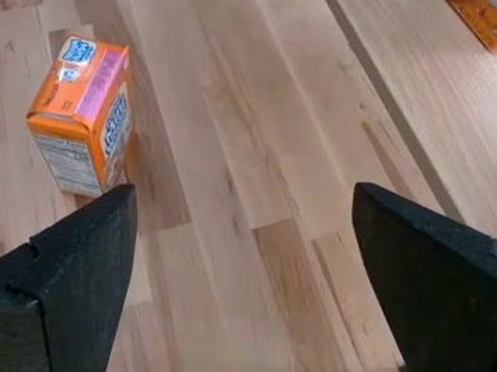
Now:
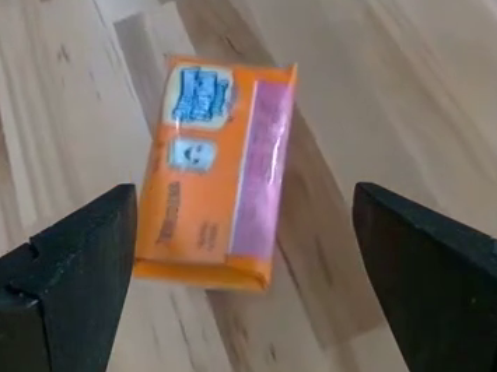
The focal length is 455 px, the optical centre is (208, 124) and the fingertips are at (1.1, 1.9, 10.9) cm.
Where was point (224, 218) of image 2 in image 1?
[76, 100]
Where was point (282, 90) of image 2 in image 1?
[118, 55]
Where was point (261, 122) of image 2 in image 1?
[104, 66]
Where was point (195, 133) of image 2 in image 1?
[71, 66]
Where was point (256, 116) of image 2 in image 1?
[102, 63]
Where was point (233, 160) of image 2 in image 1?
[86, 78]
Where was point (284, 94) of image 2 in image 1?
[119, 56]
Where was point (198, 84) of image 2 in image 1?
[78, 46]
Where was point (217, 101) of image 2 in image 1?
[85, 54]
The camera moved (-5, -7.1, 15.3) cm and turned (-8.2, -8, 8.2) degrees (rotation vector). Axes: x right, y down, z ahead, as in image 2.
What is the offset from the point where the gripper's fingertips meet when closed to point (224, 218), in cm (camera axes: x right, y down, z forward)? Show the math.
In image 1: (76, 100)
Lens distortion: small
Corrected for the turn = (76, 100) rotated by (8.2, 8, -8.2) degrees = (134, 50)
Disparity in y = 50 - 218 = -168 px
Pixels from centre = 50 - 124 = -74 px
Depth = (focal length · move down - pixels from centre · move ahead) / disparity = (455 · (-7.1) - (-74) · 15.3) / (-168) = (-3230.5 - (-1132.2)) / (-168) = -2098.3 / (-168) = 12.5 cm
Right of the camera = (x - centre x) · depth / focal length = (224 - 208) · 12.5 / 455 = 0.4 cm
Down from the camera = (y - centre y) · depth / focal length = (218 - 124) · 12.5 / 455 = 2.6 cm
From the fingertips = (right, down, depth) - fingertips = (0.4, 2.6, 12.5) - (1.1, 1.9, 10.9) = (-0.7, 0.7, 1.6) cm
Would closing now pinch that exact spot? maybe
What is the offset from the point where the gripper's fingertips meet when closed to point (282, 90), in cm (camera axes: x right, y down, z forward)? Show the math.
In image 1: (118, 55)
Lens distortion: small
Corrected for the turn = (118, 55) rotated by (8.2, 8, -8.2) degrees = (167, -2)
Disparity in x = 167 - 282 = -115 px
Pixels from centre = 167 - 208 = -41 px
Depth = (focal length · move right - pixels from centre · move ahead) / disparity = (455 · (-5) - (-41) · 15.3) / (-115) = (-2275 - (-627.3)) / (-115) = -1647.7 / (-115) = 14.3 cm
Right of the camera = (x - centre x) · depth / focal length = (282 - 208) · 14.3 / 455 = 2.3 cm
Down from the camera = (y - centre y) · depth / focal length = (90 - 124) · 14.3 / 455 = -1.1 cm
From the fingertips = (right, down, depth) - fingertips = (2.3, -1.1, 14.3) - (1.1, 1.9, 10.9) = (1.2, -3.0, 3.4) cm
Would closing now pinch that exact spot? no
